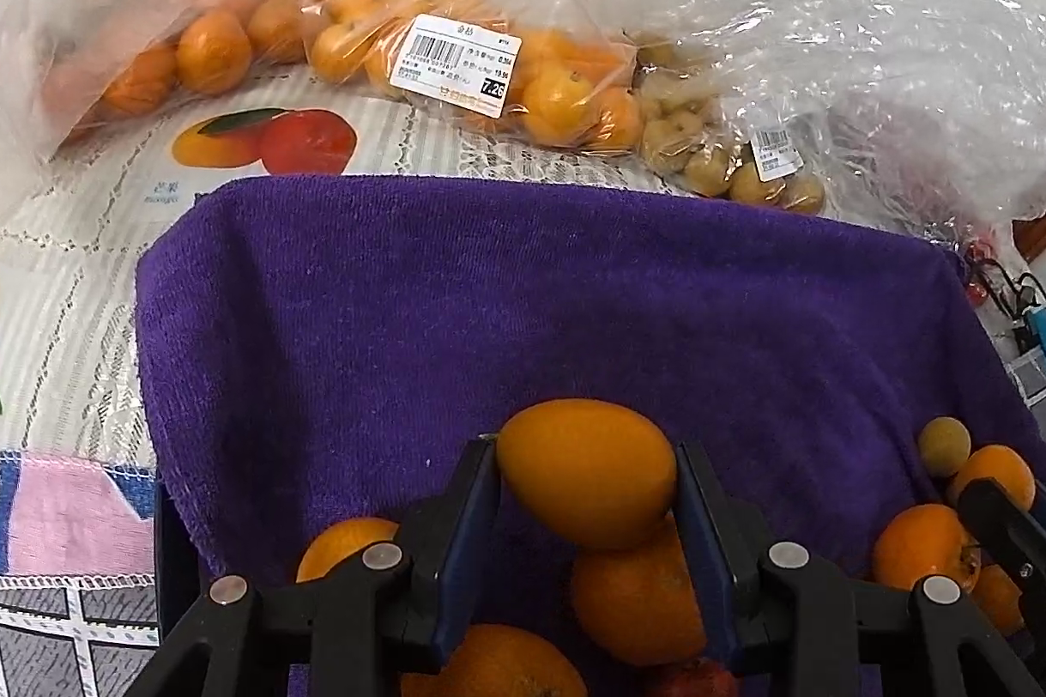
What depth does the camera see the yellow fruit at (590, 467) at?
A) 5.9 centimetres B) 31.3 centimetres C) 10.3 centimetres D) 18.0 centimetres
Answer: C
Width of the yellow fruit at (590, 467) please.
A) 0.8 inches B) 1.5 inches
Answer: B
